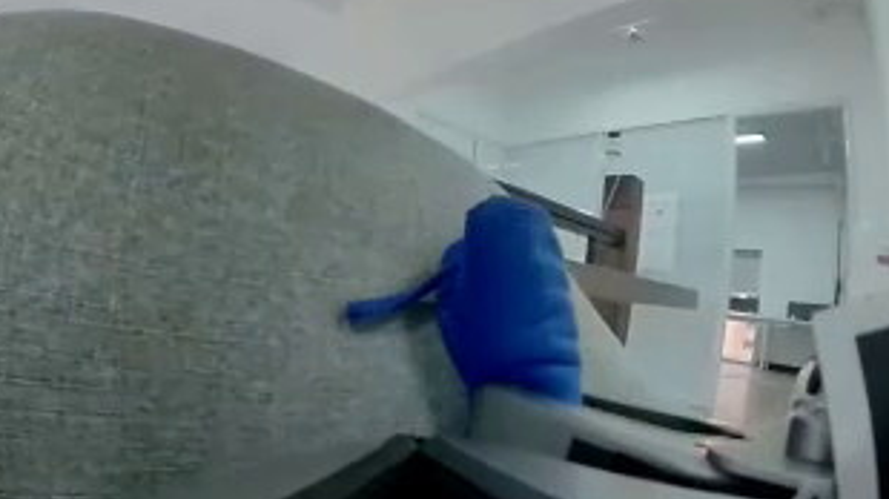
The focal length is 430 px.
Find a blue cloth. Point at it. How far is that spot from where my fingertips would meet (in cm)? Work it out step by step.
Where the fingertips would meet: pixel (431, 429), depth ≈ 11.0 cm
Blue cloth: pixel (500, 285), depth ≈ 16.3 cm
Forward = object depth - fingertip depth = 16.3 - 11.0 = 5.3 cm
Right of the fingertips ≈ 3.0 cm
Down from the fingertips ≈ -3.2 cm
Distance = sqrt(forward^2 + right^2 + down^2) = sqrt(5.3^2 + 3.0^2 + (-3.2)^2) = 6.9 cm
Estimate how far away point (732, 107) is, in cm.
284.1
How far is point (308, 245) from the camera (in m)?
0.147
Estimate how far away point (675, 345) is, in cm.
306.4
